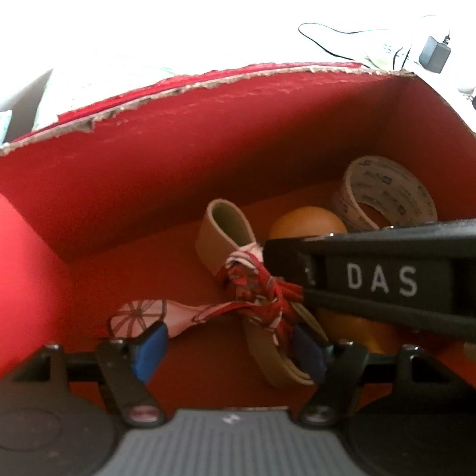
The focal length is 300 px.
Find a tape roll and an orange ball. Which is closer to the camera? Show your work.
Tape roll: pixel (384, 190), depth: about 23.4 cm
Orange ball: pixel (304, 226), depth: about 18.4 cm
Depths: 18.4 < 23.4
Closer to the camera: orange ball
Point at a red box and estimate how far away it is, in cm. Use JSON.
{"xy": [25, 245], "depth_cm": 14.5}
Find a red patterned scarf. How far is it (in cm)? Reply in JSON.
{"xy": [256, 285], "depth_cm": 16.0}
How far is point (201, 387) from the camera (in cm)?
18.5
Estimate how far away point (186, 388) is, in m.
0.184
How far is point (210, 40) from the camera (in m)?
0.404
